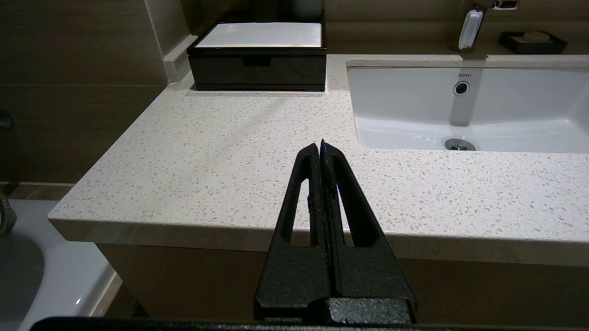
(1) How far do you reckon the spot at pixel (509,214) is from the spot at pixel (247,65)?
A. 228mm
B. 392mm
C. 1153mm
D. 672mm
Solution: B
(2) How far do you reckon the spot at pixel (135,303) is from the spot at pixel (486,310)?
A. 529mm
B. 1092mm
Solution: A
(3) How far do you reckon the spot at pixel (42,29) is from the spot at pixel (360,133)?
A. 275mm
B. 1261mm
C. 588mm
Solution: C
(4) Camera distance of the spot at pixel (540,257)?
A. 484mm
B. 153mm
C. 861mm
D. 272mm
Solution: D
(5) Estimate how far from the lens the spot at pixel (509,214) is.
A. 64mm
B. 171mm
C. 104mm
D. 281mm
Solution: D
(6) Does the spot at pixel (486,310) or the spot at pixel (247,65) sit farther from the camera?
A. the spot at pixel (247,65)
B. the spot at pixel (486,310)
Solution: A
